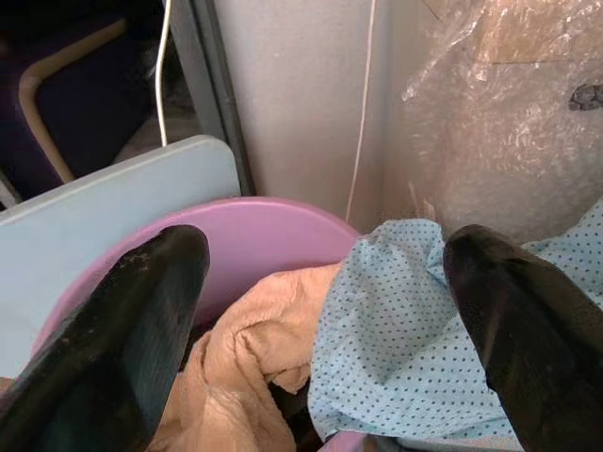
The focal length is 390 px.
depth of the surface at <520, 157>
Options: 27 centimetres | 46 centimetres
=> 27 centimetres
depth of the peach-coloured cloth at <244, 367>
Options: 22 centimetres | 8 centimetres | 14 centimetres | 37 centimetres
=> 37 centimetres
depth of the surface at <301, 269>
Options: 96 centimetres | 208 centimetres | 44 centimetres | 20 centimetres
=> 44 centimetres
